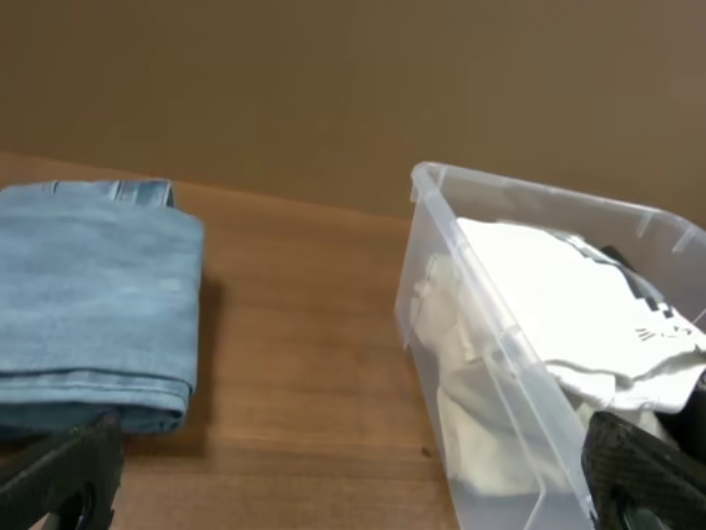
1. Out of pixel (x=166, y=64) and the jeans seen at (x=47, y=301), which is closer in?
The jeans seen at (x=47, y=301)
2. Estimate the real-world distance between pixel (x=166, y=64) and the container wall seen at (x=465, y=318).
~43.9 cm
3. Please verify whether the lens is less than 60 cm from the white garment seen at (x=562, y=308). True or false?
True
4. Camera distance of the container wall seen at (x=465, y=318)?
~28.5 cm
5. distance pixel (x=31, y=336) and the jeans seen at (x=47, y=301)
~3.3 cm
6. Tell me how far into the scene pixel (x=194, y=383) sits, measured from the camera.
~27.7 cm
